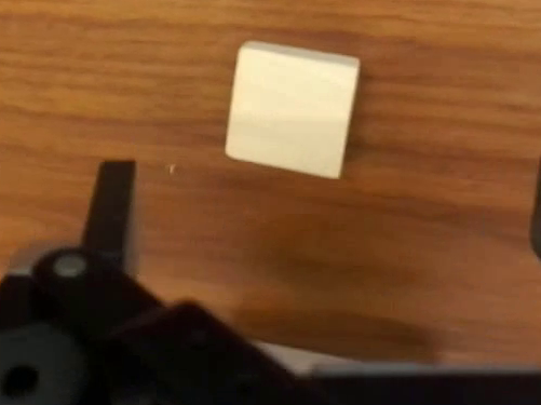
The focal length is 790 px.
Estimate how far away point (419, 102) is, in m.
0.218
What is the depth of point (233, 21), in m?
0.224
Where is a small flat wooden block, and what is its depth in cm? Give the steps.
Pixel: (292, 113)
Opposite edges: (280, 168), (301, 47)
Span in pixels = √((301 - 280)² + (168 - 47)²) = 123 px
Real span ≈ 3.4 cm
Distance = focal length · real span / span in pixels = 790 · 3.4 / 123 = 21.8 cm
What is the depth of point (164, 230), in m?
0.242
